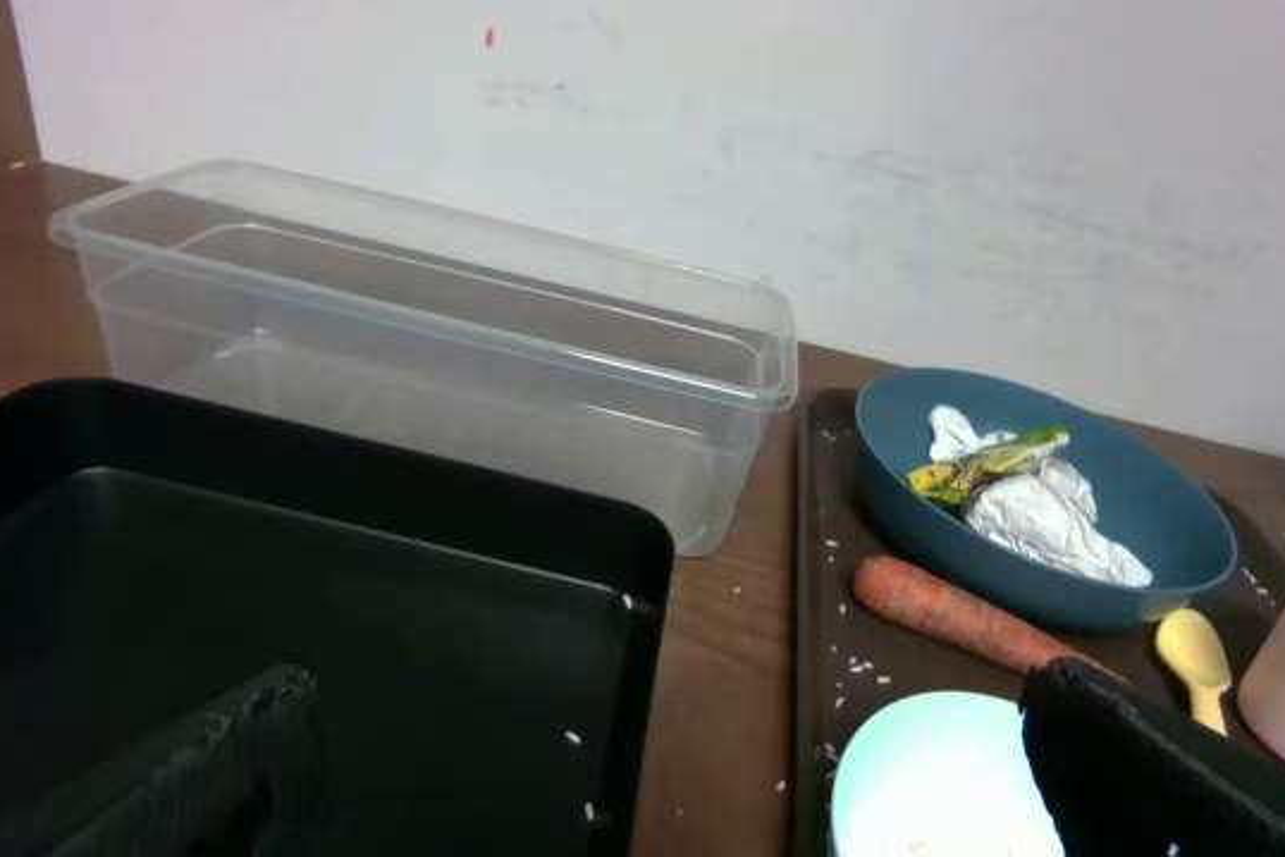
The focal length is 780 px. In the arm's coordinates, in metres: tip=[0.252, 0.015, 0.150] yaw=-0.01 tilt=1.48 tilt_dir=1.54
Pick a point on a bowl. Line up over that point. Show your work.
Bowl: pixel (1159, 514)
Spot straight below the gripper: below the image
Offset right in the image ≈ 0.309 m
Offset up in the image ≈ 0.280 m
Image right, in the arm's axes = (cos(yaw), sin(yaw)) = (cos(-0.01), sin(-0.01)) = (1.000, -0.010)
Image up, in the arm's axes = (-sin(yaw), cos(yaw)) = (0.010, 1.000)
Move = offset right · image right + offset up · image up = 0.309 · (1.000, -0.010) + 0.280 · (0.010, 1.000) = (0.312, 0.277) m
Target = tip + move = (0.252, 0.015) + (0.312, 0.277) = (0.564, 0.292) m
Length of the move = √(0.312² + 0.277²) = 0.417 m
Lined up already (within 0.02 m)? 0.417 ≥ 0.02, so no
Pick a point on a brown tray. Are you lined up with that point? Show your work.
Brown tray: pixel (841, 633)
Spot straight below the gripper: below the image
Offset right in the image ≈ 0.115 m
Offset up in the image ≈ 0.183 m
Image right, in the arm's axes = (cos(yaw), sin(yaw)) = (cos(-0.01), sin(-0.01)) = (1.000, -0.010)
Image up, in the arm's axes = (-sin(yaw), cos(yaw)) = (0.010, 1.000)
Move = offset right · image right + offset up · image up = 0.115 · (1.000, -0.010) + 0.183 · (0.010, 1.000) = (0.117, 0.182) m
Target = tip + move = (0.252, 0.015) + (0.117, 0.182) = (0.369, 0.197) m
Length of the move = √(0.117² + 0.182²) = 0.216 m
Lined up (within 0.02 m)? 0.216 ≥ 0.02, so no
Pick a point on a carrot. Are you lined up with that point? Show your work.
Carrot: pixel (899, 590)
Spot straight below the gripper: below the image
Offset right in the image ≈ 0.137 m
Offset up in the image ≈ 0.194 m
Image right, in the arm's axes = (cos(yaw), sin(yaw)) = (cos(-0.01), sin(-0.01)) = (1.000, -0.010)
Image up, in the arm's axes = (-sin(yaw), cos(yaw)) = (0.010, 1.000)
Move = offset right · image right + offset up · image up = 0.137 · (1.000, -0.010) + 0.194 · (0.010, 1.000) = (0.139, 0.193) m
Target = tip + move = (0.252, 0.015) + (0.139, 0.193) = (0.391, 0.208) m
Length of the move = √(0.139² + 0.193²) = 0.238 m
Lined up (within 0.02 m)? 0.238 ≥ 0.02, so no
